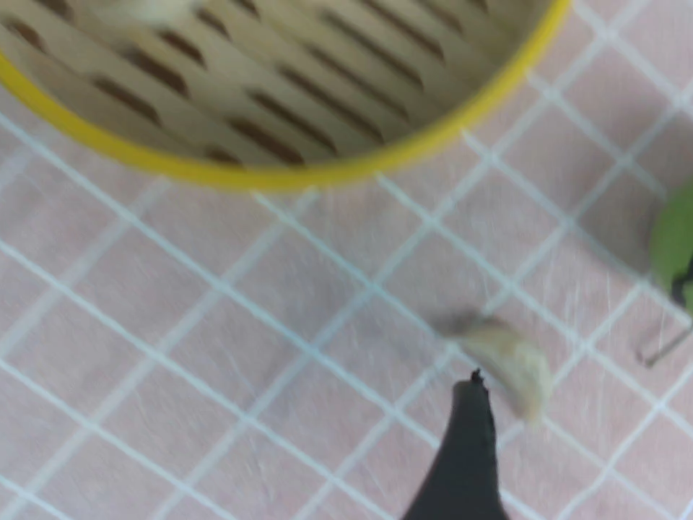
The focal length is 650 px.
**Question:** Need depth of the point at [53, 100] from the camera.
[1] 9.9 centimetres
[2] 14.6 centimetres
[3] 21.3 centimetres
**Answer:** [3]

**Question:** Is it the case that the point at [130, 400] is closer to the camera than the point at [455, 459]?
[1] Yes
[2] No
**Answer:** [2]

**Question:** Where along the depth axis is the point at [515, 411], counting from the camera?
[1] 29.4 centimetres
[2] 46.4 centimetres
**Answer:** [1]

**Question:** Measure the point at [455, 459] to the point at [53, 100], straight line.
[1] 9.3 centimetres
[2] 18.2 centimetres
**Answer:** [2]

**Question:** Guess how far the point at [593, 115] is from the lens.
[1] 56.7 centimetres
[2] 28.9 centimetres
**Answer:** [2]

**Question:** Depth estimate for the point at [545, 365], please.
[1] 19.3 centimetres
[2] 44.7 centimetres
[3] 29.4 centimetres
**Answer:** [3]

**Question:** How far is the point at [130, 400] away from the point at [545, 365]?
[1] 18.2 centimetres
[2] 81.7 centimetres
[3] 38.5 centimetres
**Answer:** [1]

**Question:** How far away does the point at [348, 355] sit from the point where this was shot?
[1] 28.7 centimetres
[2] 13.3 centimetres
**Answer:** [1]

